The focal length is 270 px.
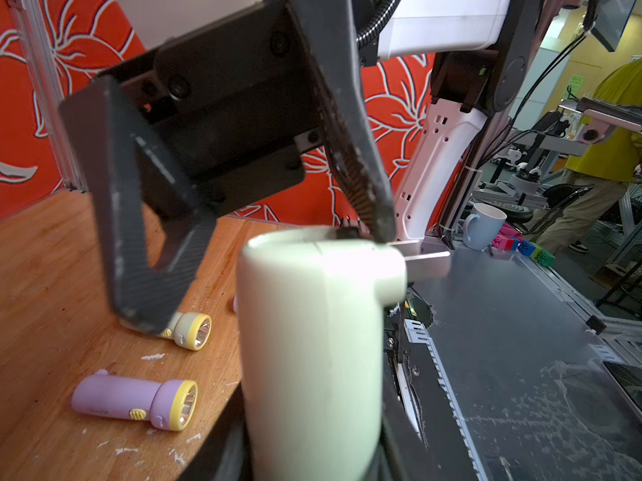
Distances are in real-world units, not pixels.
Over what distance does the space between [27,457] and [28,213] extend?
511mm

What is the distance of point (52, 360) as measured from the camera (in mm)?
335

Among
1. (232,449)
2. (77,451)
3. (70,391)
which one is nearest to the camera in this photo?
(232,449)

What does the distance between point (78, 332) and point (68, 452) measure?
6.01 inches

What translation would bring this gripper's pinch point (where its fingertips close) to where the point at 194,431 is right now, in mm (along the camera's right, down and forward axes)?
(-141, 154, 209)

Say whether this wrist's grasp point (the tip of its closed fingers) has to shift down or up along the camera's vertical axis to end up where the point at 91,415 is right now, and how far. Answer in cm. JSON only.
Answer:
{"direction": "down", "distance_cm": 12.9}

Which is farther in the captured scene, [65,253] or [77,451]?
[65,253]

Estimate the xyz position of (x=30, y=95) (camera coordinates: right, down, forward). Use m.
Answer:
(-0.649, -0.303, 0.574)

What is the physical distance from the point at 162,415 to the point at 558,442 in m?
0.492

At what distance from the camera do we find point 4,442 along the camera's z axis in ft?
0.876

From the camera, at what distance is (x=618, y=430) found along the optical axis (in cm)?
39.8

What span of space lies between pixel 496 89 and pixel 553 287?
0.579 m

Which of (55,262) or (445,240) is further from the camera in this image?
(445,240)

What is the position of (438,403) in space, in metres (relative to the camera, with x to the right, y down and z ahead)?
(0.162, 0.210, 0.384)

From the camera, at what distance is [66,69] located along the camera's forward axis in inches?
23.33

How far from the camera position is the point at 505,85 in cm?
31.0

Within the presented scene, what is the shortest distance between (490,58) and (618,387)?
53.3 cm

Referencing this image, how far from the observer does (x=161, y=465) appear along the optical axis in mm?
277

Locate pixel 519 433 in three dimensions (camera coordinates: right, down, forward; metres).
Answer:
(0.263, 0.239, 0.371)

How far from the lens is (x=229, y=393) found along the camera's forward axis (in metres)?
0.345

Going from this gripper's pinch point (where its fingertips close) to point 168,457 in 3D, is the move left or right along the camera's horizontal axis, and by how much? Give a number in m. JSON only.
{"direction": "left", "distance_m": 0.157}

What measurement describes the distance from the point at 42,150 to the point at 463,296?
1.021 m

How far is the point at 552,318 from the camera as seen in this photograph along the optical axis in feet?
1.889

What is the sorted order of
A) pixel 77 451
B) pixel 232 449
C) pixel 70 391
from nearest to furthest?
pixel 232 449 → pixel 77 451 → pixel 70 391

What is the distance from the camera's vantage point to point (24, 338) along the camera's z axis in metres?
0.348

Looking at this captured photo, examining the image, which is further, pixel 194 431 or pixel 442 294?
pixel 442 294

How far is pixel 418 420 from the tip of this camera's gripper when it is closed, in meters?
0.341
